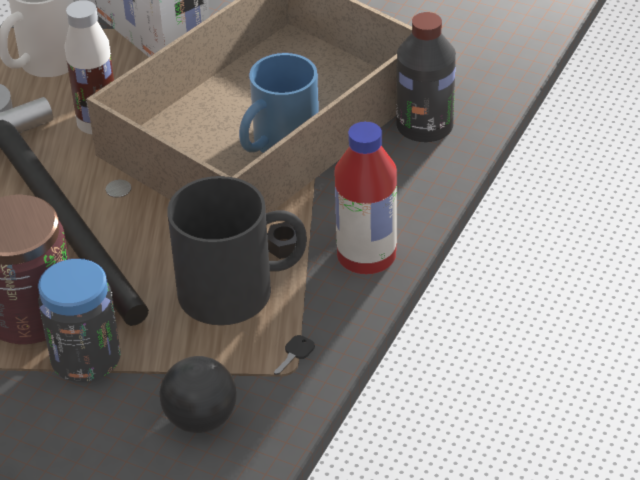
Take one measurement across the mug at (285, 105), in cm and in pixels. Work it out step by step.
Actual size ≈ 7.1 cm
Edges: (251, 99), (318, 111)
Size in pixels = √((318 - 251)² + (111 - 99)²) = 68 px
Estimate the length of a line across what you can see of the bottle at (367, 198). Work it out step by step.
Actual size ≈ 5.7 cm
Edges: (335, 198), (396, 198)
Size in pixels = 396 - 335 = 61 px
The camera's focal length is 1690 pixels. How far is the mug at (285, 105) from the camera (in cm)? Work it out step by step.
Depth = focal length × actual size / size in pixels = 1690 × 7.1 / 68 = 176.5 cm
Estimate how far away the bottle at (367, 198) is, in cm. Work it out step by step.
Depth = focal length × actual size / size in pixels = 1690 × 5.7 / 61 = 157.9 cm
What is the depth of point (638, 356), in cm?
274.3
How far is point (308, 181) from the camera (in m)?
1.70
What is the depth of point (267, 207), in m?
1.67
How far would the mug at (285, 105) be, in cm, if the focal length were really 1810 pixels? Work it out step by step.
Depth = focal length × actual size / size in pixels = 1810 × 7.1 / 68 = 189.0 cm
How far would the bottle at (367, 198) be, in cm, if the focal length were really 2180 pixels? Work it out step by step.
Depth = focal length × actual size / size in pixels = 2180 × 5.7 / 61 = 203.7 cm
